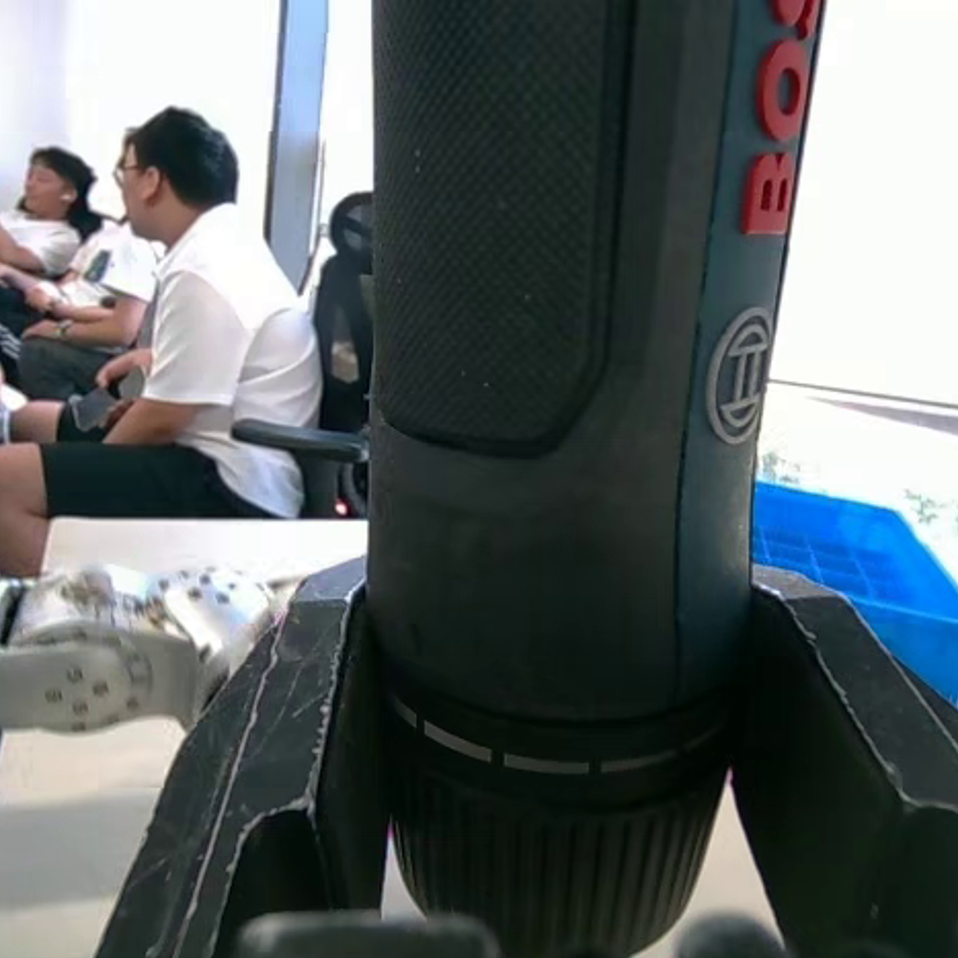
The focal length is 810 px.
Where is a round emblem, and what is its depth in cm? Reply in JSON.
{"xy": [739, 376], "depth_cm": 6.4}
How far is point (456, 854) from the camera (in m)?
0.080
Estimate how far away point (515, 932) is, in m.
0.080
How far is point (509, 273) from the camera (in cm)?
6.0
